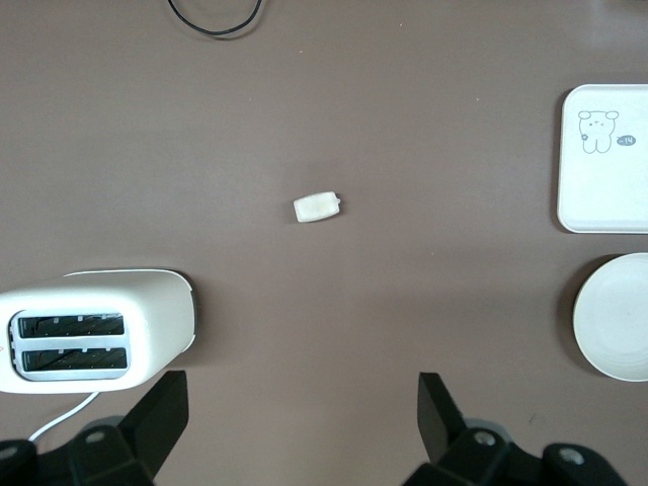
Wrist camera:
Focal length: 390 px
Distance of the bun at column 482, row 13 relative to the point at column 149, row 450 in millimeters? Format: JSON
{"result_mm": null}
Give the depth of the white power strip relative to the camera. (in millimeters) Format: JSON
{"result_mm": null}
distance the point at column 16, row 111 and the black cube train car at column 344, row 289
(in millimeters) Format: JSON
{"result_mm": null}
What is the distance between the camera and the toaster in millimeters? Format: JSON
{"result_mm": 473}
